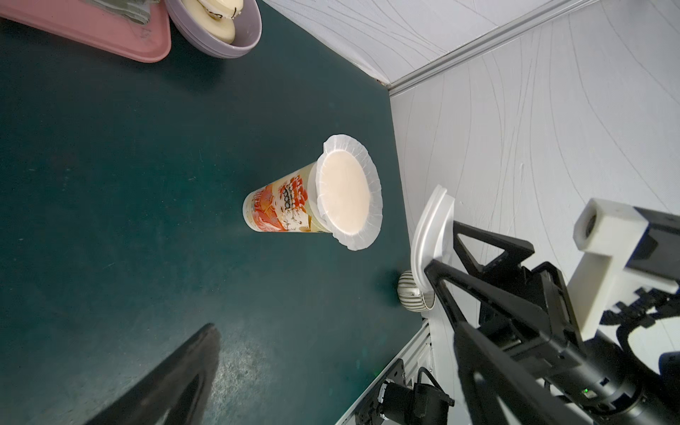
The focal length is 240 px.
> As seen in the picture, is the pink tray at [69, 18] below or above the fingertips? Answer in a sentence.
The pink tray at [69, 18] appears above the fingertips in the picture.
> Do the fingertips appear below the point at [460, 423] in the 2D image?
No.
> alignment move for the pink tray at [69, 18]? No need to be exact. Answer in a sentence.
Centering the claw on the pink tray means moving it 255 millimeters left and 136 millimeters up.
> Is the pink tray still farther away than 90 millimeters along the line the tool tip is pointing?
yes
